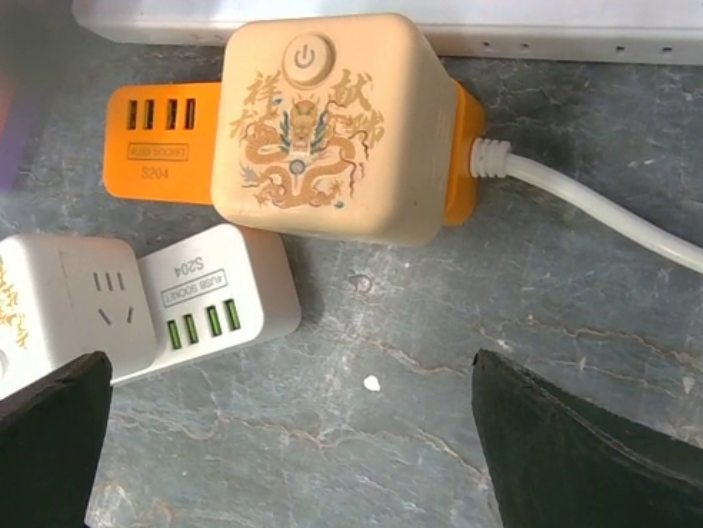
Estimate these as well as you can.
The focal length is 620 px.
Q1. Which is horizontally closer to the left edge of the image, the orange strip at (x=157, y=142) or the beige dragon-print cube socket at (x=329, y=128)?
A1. the orange strip

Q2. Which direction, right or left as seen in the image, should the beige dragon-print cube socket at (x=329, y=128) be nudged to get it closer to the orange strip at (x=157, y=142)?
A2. left

